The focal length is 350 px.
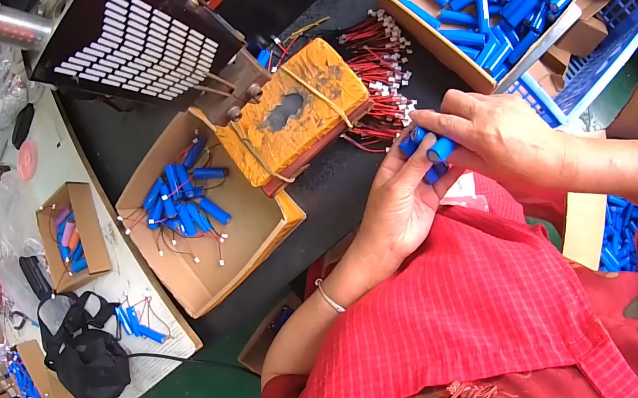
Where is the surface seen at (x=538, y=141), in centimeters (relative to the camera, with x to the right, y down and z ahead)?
(17.8, -4.8, 23.9)

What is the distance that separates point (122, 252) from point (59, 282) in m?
0.166

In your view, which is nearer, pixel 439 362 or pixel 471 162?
pixel 439 362

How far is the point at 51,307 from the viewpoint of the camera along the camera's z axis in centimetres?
51.8

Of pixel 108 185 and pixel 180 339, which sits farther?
pixel 108 185

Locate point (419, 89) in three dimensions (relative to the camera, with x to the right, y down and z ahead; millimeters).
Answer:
(119, -131, 388)

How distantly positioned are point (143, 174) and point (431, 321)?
405 mm

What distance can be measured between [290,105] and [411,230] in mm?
167

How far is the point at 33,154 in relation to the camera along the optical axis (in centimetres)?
56.1

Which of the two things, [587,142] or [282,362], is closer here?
[587,142]

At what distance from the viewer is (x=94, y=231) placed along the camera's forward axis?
0.487 m

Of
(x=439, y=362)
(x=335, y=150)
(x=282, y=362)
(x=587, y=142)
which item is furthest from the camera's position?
(x=335, y=150)

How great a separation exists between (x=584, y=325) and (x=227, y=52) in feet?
0.960

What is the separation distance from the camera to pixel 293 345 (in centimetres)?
34.4

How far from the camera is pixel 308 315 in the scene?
1.130ft

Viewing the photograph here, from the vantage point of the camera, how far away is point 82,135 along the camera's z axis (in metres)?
0.551

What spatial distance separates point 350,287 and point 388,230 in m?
0.068

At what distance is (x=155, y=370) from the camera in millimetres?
479

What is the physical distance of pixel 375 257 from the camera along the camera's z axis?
1.029 ft

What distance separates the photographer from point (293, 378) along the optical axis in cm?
32.6

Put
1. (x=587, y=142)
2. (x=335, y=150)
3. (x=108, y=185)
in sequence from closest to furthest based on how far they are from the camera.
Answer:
1. (x=587, y=142)
2. (x=335, y=150)
3. (x=108, y=185)

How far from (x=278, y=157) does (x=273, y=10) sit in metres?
0.243

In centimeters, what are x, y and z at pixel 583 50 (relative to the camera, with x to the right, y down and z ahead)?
(99.1, -56.5, 93.1)
